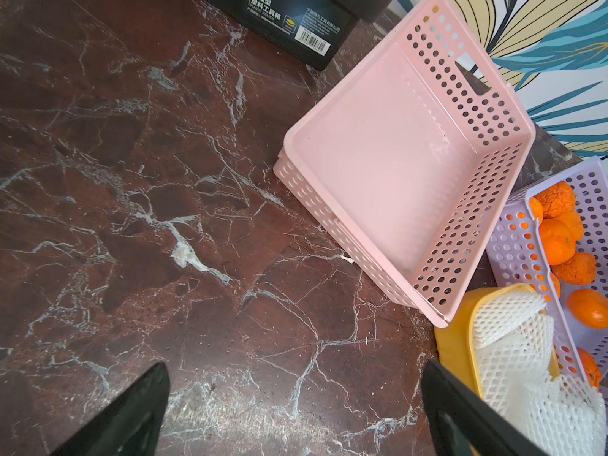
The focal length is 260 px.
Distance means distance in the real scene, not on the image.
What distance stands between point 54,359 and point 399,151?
456mm

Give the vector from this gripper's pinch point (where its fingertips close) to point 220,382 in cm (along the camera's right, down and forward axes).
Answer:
(-8.3, 10.0, 16.6)

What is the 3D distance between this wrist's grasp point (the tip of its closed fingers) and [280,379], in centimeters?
22.0

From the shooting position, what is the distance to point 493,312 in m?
0.34

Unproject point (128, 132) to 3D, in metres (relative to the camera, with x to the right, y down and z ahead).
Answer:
(-0.181, -0.093, 0.256)

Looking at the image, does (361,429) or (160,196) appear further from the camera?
(361,429)

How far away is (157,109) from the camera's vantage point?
0.27 m

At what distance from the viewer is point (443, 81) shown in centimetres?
42.1

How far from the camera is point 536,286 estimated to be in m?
0.39

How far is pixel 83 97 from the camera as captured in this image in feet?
0.80

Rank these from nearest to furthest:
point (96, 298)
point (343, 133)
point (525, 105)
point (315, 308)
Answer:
point (96, 298), point (315, 308), point (343, 133), point (525, 105)

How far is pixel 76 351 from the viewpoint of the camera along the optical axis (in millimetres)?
218

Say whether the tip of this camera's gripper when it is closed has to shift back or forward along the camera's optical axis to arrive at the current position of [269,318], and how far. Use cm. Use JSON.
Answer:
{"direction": "forward", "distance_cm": 19.4}

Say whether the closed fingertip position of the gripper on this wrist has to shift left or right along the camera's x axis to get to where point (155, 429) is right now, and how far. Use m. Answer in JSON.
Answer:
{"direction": "left", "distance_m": 0.046}

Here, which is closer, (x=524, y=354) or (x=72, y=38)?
(x=72, y=38)

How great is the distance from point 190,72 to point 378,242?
30.7 centimetres

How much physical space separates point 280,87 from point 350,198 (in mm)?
165

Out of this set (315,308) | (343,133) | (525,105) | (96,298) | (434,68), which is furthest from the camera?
(525,105)

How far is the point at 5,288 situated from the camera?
0.20m

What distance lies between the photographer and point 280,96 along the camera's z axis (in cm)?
32.9

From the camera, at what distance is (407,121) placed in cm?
40.8

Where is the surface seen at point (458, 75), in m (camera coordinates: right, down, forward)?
(0.240, -0.221, 0.405)

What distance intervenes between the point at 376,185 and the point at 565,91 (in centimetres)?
48.1

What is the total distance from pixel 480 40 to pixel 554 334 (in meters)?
0.47

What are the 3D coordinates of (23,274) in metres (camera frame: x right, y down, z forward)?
(-0.242, 0.037, 0.211)

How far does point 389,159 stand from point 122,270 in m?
0.36
